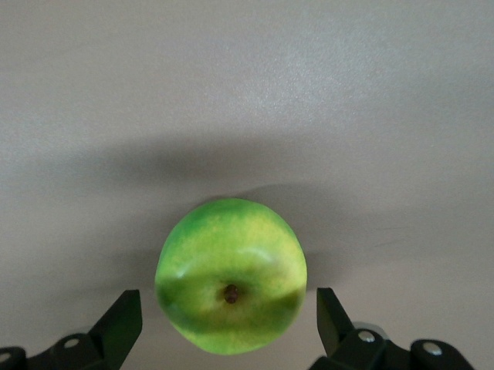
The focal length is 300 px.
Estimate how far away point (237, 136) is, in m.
0.18
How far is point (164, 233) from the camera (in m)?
0.20
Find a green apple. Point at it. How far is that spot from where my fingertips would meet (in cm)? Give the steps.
Where the fingertips would meet: at (229, 294), depth ≈ 16.4 cm
Green apple: at (230, 281), depth ≈ 14.4 cm
Forward = object depth - fingertip depth = 14.4 - 16.4 = -2.0 cm
Right of the fingertips ≈ 0.2 cm
Down from the fingertips ≈ -1.3 cm
Total distance = sqrt(forward^2 + right^2 + down^2) = sqrt((-2.0)^2 + 0.2^2 + (-1.3)^2) = 2.4 cm
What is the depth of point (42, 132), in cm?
18.7
